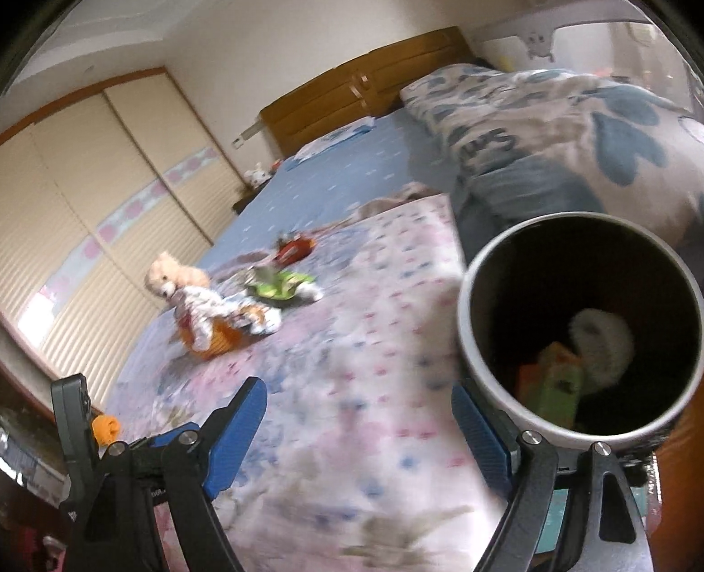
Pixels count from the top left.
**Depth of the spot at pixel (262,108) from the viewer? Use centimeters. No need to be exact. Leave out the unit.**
202

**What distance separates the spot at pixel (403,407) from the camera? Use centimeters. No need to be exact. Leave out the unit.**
17

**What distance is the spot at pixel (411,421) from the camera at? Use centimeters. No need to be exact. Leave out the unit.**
16

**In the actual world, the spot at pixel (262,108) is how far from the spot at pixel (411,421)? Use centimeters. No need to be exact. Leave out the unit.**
263

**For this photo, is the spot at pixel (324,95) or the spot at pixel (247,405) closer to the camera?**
spot at pixel (247,405)

